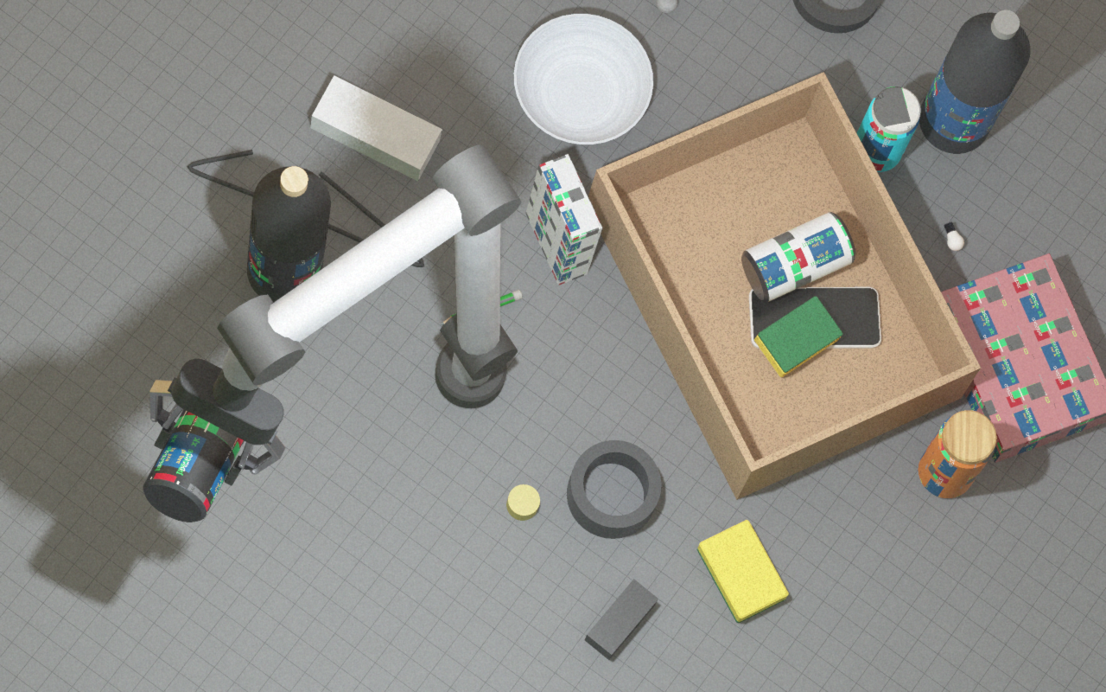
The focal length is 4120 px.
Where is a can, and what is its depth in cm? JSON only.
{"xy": [191, 469], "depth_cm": 436.5}
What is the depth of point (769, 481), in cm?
479.0
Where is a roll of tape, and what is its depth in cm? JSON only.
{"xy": [624, 458], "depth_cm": 477.4}
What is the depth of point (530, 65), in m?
4.918
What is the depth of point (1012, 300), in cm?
485.3
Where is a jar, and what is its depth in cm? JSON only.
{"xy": [889, 126], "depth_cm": 481.2}
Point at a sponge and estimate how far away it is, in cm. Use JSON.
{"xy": [798, 336], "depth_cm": 482.6}
